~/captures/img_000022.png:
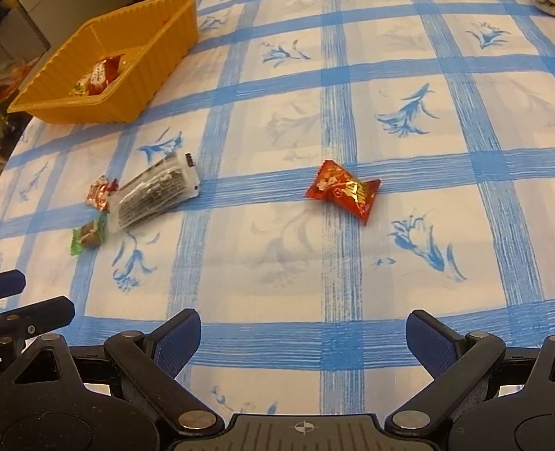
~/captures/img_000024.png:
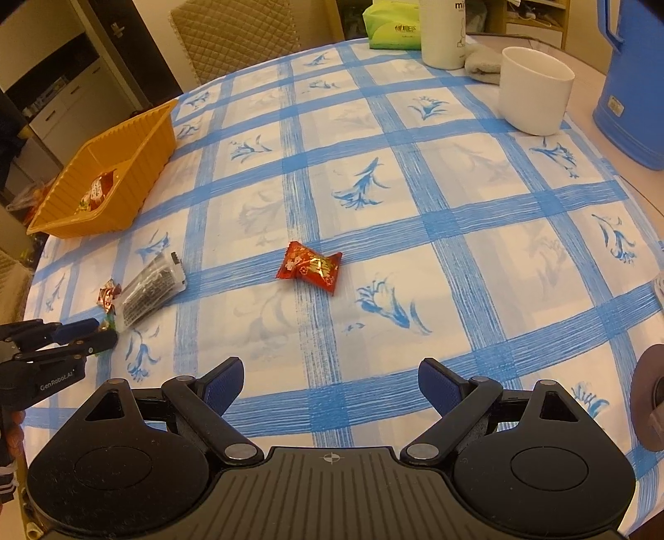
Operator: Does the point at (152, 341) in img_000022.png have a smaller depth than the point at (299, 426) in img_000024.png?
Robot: yes
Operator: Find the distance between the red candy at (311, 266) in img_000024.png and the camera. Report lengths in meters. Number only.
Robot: 0.219
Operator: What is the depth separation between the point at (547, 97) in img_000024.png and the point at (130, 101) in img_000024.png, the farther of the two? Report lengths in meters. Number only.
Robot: 1.991
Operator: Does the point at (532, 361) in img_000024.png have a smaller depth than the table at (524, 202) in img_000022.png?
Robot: yes
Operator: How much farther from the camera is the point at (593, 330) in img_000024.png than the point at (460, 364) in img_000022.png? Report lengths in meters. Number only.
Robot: 0.095
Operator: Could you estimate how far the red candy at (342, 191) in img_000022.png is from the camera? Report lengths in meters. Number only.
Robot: 0.230
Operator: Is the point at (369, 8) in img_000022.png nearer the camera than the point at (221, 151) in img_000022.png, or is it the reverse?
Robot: point at (221, 151) in img_000022.png
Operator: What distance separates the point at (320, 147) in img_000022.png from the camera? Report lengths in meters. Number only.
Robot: 0.277
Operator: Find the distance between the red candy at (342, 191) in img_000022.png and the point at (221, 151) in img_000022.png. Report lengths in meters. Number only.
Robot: 0.126
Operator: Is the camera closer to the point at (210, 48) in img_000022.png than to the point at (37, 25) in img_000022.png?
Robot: yes
